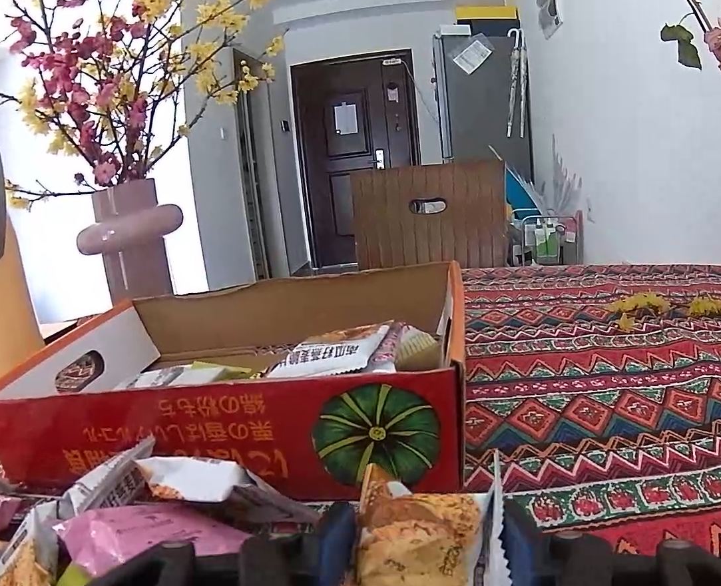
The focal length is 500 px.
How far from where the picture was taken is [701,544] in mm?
151

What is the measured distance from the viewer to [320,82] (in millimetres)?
4552

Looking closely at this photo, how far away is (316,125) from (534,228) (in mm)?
3348

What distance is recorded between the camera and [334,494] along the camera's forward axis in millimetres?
226

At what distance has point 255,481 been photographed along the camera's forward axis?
0.186 metres

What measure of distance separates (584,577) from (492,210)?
118.6cm

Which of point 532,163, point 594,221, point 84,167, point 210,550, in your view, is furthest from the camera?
point 532,163

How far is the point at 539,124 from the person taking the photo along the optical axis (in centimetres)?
259.0

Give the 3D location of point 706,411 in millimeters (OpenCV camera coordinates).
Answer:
(216, 65, 249)

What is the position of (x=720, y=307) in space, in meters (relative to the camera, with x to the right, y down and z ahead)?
(0.374, -0.002, 0.424)

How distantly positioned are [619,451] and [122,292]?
58.5 centimetres

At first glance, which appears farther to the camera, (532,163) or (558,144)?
(532,163)

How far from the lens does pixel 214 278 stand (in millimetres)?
3018

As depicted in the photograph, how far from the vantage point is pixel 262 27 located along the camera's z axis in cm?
390.0

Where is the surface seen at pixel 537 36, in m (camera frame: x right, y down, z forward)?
(0.882, -1.447, 2.321)

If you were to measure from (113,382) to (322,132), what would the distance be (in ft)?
15.175

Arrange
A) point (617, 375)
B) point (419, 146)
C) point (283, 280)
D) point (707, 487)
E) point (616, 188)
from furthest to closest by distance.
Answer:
point (419, 146), point (616, 188), point (283, 280), point (617, 375), point (707, 487)

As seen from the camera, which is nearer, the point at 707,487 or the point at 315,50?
the point at 707,487

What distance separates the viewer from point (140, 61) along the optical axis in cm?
53.6

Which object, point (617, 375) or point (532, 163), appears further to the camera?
point (532, 163)

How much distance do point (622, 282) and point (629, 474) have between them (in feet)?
1.424

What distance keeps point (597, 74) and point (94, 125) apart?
1.643 m

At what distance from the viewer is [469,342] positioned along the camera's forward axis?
0.423 meters
